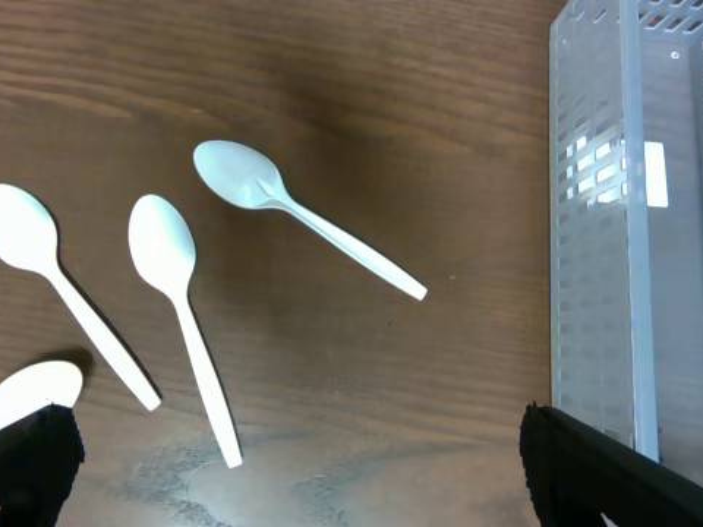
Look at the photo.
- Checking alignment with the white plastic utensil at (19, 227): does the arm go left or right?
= left
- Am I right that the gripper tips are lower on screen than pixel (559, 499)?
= no
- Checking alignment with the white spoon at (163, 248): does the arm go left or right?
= left
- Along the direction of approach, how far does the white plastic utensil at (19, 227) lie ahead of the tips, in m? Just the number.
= 0.194
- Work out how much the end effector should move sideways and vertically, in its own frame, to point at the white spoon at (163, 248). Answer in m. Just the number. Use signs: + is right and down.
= (-0.079, 0.045)
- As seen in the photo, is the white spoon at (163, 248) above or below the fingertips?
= above
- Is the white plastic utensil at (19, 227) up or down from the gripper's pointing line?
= down
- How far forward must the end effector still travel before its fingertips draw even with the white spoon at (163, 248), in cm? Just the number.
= 19.0
